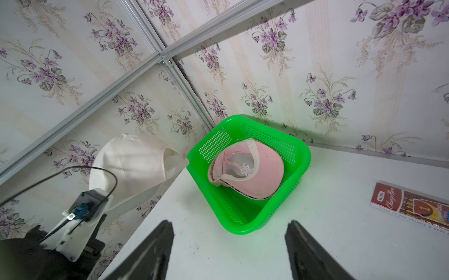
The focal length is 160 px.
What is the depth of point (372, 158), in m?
0.382
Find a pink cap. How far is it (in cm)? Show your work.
Position in the image: (253, 169)
Opposite edges: (216, 156), (282, 179)
Size in pixels = √((282 - 216)² + (179 - 156)²) = 70 px
Physical size ≈ 24.0 cm
Distance = focal length × physical size / size in pixels = 160 × 24.0 / 70 = 54.9 cm
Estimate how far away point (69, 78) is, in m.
0.471
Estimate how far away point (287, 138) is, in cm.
42.1
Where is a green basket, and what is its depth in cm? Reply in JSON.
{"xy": [242, 230], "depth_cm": 31.6}
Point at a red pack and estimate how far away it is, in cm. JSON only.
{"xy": [410, 206], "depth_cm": 28.7}
